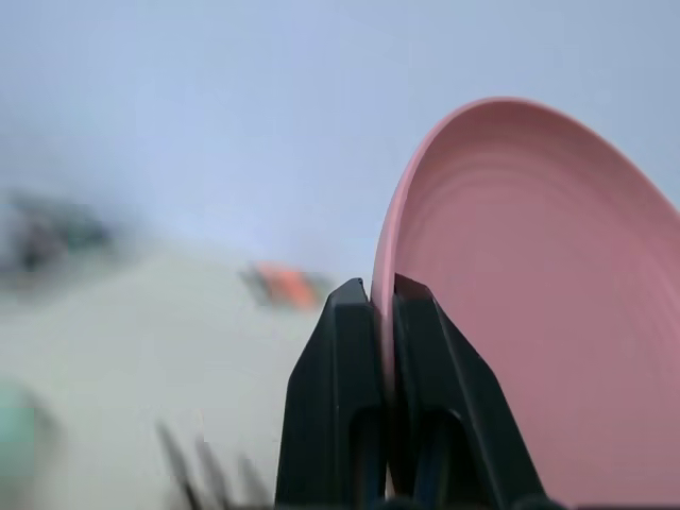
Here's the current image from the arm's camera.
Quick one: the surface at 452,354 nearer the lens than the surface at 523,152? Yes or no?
Yes
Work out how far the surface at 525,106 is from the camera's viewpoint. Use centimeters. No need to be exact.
15 centimetres
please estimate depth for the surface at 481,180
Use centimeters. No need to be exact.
15 centimetres
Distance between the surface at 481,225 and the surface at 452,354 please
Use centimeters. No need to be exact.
9 centimetres
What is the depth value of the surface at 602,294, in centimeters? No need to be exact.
17 centimetres
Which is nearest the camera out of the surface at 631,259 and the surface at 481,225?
The surface at 481,225
